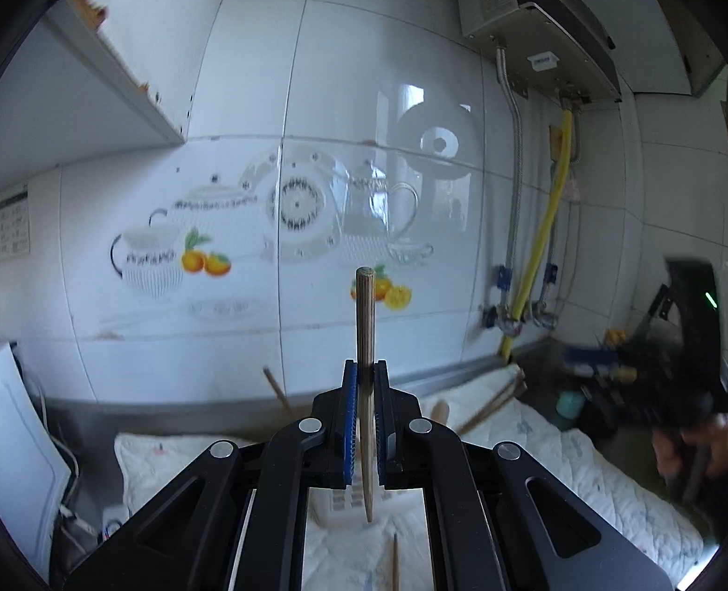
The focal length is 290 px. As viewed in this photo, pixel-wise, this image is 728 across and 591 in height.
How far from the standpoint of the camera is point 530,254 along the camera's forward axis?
528 millimetres

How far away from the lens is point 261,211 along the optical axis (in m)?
0.32

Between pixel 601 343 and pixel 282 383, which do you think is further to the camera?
pixel 601 343

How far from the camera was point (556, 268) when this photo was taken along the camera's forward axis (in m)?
0.49

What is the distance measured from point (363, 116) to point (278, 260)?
0.735 ft

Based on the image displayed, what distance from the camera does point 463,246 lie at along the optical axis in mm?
453

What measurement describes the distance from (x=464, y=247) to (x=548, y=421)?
425 mm

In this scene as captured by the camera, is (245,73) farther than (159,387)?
No

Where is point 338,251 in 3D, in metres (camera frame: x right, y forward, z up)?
(-0.033, 0.376, 0.058)

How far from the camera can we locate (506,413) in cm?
52.2

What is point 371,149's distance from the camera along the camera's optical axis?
1.158ft

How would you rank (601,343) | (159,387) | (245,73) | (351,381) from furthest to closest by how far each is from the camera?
(601,343) > (159,387) > (245,73) > (351,381)

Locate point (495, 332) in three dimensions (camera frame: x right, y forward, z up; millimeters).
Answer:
(270, 545, -76)

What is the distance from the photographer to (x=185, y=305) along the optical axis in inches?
12.39

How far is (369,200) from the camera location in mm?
372

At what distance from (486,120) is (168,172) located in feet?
1.64

